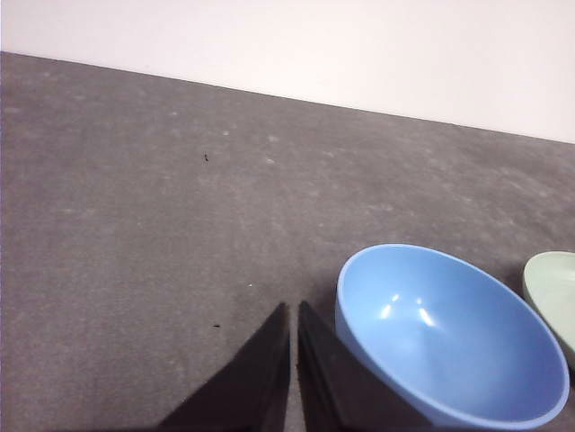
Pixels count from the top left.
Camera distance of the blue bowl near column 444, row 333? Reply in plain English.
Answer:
The estimated depth of the blue bowl near column 444, row 333 from the camera is 11.7 in.
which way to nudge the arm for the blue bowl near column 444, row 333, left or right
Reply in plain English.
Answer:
To center on the blue bowl near column 444, row 333, the arm must translate right.
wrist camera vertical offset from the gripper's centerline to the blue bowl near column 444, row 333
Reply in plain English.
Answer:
To bring the jaws onto the blue bowl near column 444, row 333 vertically in the wrist view, the gripper should travel 4.5 in down.
